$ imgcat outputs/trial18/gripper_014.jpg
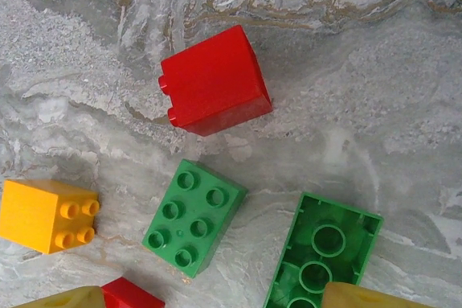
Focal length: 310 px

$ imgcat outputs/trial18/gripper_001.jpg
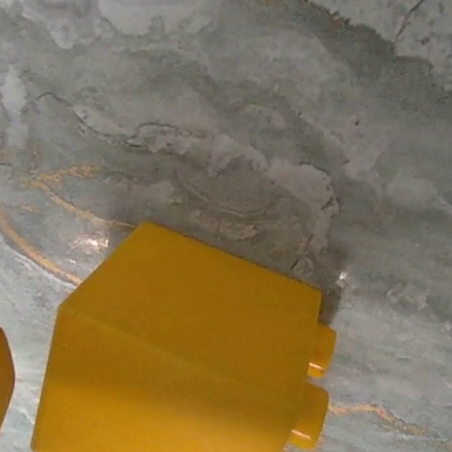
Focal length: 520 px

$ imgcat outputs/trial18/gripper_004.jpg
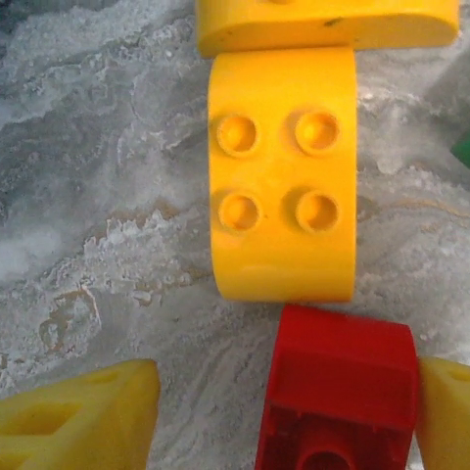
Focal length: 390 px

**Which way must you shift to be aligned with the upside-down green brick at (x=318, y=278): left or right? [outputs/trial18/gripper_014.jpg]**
Right

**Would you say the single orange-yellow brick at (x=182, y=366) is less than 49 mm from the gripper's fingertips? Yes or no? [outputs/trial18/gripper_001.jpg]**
Yes

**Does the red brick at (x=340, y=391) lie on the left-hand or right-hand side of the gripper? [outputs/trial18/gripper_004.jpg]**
Right

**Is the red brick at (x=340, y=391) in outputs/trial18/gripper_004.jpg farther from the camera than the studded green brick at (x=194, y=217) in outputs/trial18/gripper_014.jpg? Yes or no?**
No

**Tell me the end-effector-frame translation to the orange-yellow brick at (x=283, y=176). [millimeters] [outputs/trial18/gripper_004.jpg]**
Right 0 mm; up 48 mm; forward 10 mm

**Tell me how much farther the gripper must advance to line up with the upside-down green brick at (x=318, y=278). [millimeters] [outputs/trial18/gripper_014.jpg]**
33 mm

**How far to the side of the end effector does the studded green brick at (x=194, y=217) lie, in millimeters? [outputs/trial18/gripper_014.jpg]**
Left 8 mm

